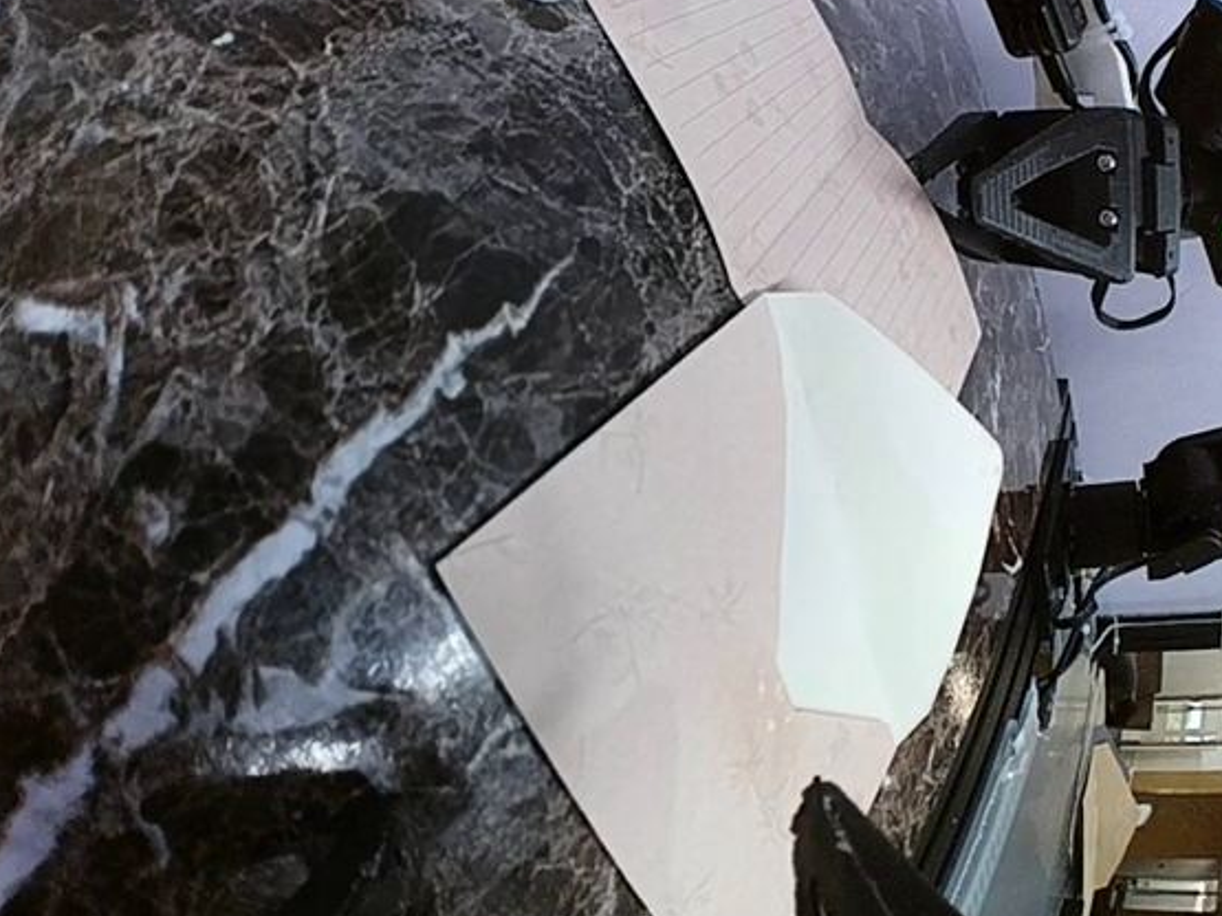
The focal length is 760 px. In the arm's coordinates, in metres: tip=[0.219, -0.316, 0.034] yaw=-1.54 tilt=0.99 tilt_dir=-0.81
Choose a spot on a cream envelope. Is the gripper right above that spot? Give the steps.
Cream envelope: at (716, 608)
Where the gripper would land: (497, 791)
Offset right in the image: about 0.058 m
Offset up in the image: about 0.025 m
Image right, in the arm's axes = (cos(yaw), sin(yaw)) = (cos(-1.54), sin(-1.54)) = (0.031, -1.000)
Image up, in the arm's axes = (-sin(yaw), cos(yaw)) = (1.000, 0.031)
Move = offset right * image right + offset up * image up = 0.058 * (0.031, -1.000) + 0.025 * (1.000, 0.031) = (0.027, -0.057) m
New position = tip + move = (0.219, -0.316) + (0.027, -0.057) = (0.246, -0.373) m
Distance to move = sqrt(0.027^2 + (-0.057)^2) = 0.063 m
Lined up (within 0.02 m)? 0.063 >= 0.02, so no
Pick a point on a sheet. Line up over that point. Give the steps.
Sheet: at (815, 208)
Where the gripper would land: (497, 791)
Offset right in the image: about 0.119 m
Offset up in the image: about 0.137 m
Image right, in the arm's axes = (cos(yaw), sin(yaw)) = (cos(-1.54), sin(-1.54)) = (0.031, -1.000)
Image up, in the arm's axes = (-sin(yaw), cos(yaw)) = (1.000, 0.031)
Move = offset right * image right + offset up * image up = 0.119 * (0.031, -1.000) + 0.137 * (1.000, 0.031) = (0.141, -0.115) m
New position = tip + move = (0.219, -0.316) + (0.141, -0.115) = (0.360, -0.431) m
Distance to move = sqrt(0.141^2 + (-0.115)^2) = 0.182 m
Lined up before moving (within 0.02 m)? 0.182 >= 0.02, so no
